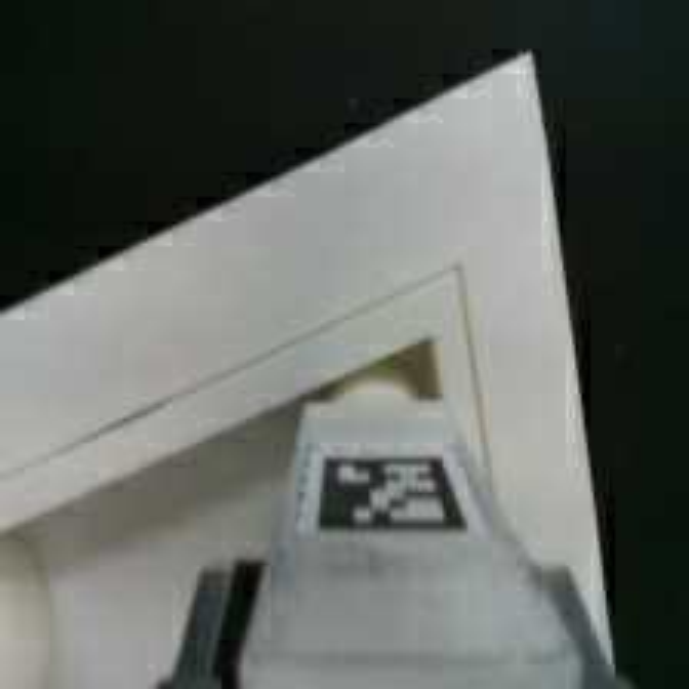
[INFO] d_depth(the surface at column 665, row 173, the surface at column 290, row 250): 2.2 cm
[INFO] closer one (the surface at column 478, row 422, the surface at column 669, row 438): the surface at column 478, row 422
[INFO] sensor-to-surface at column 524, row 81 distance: 10.4 cm
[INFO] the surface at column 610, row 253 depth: 13.2 cm
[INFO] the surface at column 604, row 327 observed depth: 13.3 cm
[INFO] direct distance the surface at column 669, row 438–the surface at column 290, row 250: 10.8 cm
